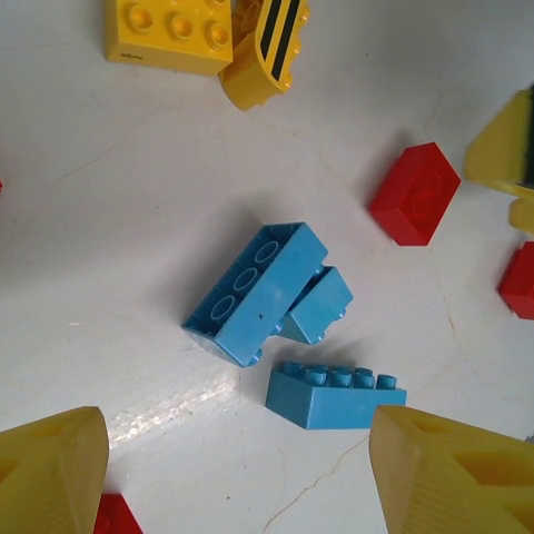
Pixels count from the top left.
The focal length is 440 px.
Tell me whether the blue brick at pixel x=325, y=297 needs to go down or up in the image to reach the blue lego at pixel x=320, y=397.
Answer:
down
If the robot's other arm moved the blue brick at pixel x=325, y=297 into line with this gripper, toward which side of the image would it move it?
Answer:
left
If the gripper moves 2.4 inches straight forward, do its fingertips overshoot the position level with the blue lego at pixel x=320, y=397? Answer yes or no.
Answer:
no
